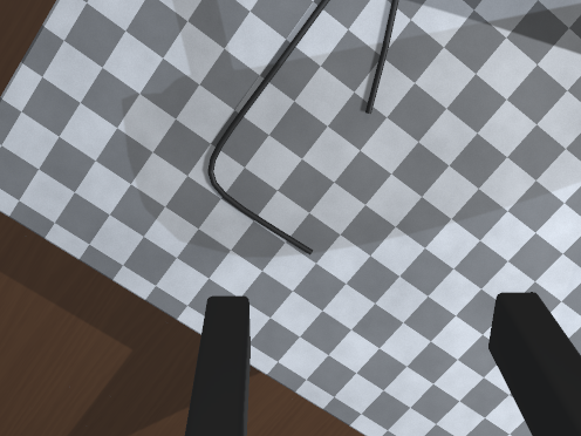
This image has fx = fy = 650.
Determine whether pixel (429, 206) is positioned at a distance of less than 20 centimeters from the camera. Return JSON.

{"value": false}

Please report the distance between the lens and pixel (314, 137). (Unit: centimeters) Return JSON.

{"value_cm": 44.4}

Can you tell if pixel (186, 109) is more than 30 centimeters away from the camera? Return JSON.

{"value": true}

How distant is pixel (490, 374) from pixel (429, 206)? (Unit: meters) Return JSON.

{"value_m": 0.154}

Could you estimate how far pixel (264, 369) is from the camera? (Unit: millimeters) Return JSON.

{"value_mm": 509}

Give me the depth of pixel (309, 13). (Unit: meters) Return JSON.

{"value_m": 0.415}

